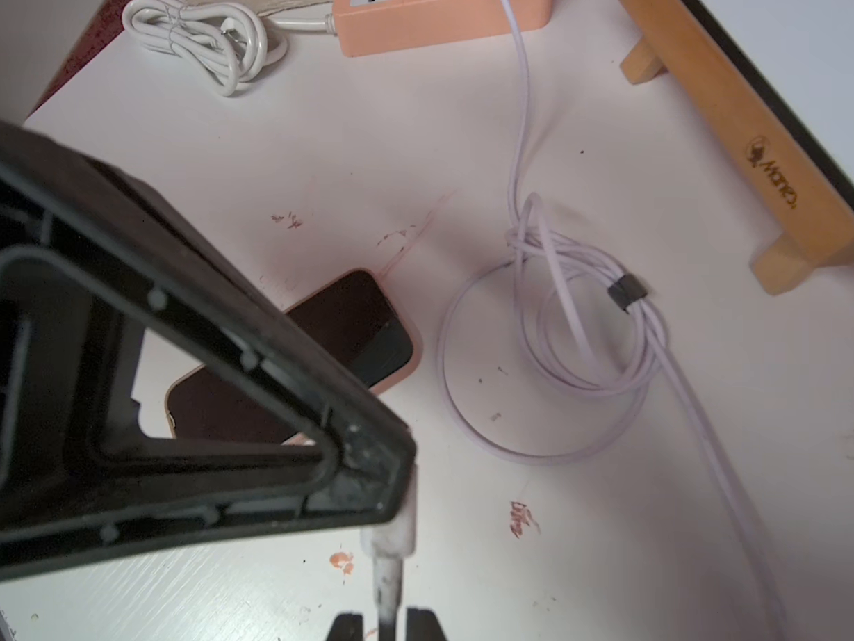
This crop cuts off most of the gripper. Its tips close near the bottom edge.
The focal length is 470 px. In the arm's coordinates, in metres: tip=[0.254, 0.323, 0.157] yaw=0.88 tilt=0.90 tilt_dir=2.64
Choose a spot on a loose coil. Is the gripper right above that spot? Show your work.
Loose coil: at (534, 455)
Going straight down, the gripper lands at: (447, 615)
Offset right in the picture ~ 0.048 m
Offset up in the picture ~ 0.071 m
Picture right, in the arm's axes = (cos(yaw), sin(yaw)) = (cos(0.88), sin(0.88)) = (0.637, 0.771)
Picture up, in the arm's axes = (-sin(yaw), cos(yaw)) = (-0.771, 0.637)
Move = offset right * picture right + offset up * picture up = 0.048 * (0.637, 0.771) + 0.071 * (-0.771, 0.637) = (-0.024, 0.082) m
Goal = tip + move = (0.254, 0.323) + (-0.024, 0.082) = (0.230, 0.405) m
Length of the move = sqrt((-0.024)**2 + 0.082**2) = 0.085 m
Lined up (within 0.02 m)? 0.085 >= 0.02, so no
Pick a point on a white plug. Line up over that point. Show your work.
White plug: at (395, 532)
Going straight down, the gripper lands at: (447, 615)
Offset right in the picture ~ 0.005 m (as if seen from straight overhead; perspective puts the point's pixel left of the landing spot)
Offset up in the picture ~ 0.019 m
Picture right, in the arm's axes = (cos(yaw), sin(yaw)) = (cos(0.88), sin(0.88)) = (0.637, 0.771)
Picture up, in the arm's axes = (-sin(yaw), cos(yaw)) = (-0.771, 0.637)
Move = offset right * picture right + offset up * picture up = 0.005 * (0.637, 0.771) + 0.019 * (-0.771, 0.637) = (-0.011, 0.016) m
Goal = tip + move = (0.254, 0.323) + (-0.011, 0.016) = (0.243, 0.339) m
Length of the move = sqrt((-0.011)**2 + 0.016**2) = 0.019 m
Lined up already (within 0.02 m)? 0.019 < 0.02, so yes
